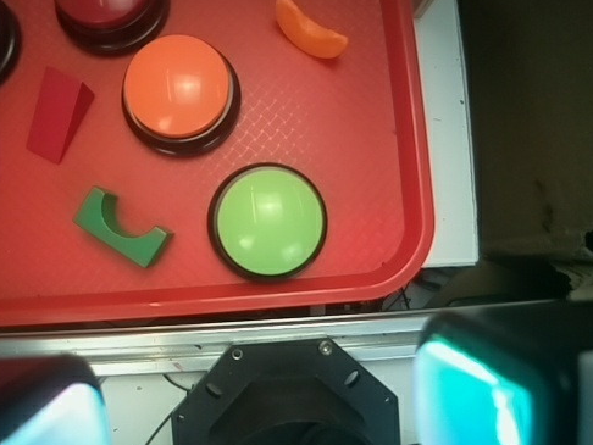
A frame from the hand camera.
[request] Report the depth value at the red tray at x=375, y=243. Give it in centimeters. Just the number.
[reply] 32.2
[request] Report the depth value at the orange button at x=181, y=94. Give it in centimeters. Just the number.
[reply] 27.6
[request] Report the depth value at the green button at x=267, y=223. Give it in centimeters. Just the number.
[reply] 26.8
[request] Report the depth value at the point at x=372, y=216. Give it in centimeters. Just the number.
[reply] 32.3
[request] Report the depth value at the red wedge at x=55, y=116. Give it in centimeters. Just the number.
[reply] 29.4
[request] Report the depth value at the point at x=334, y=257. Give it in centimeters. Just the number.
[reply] 31.7
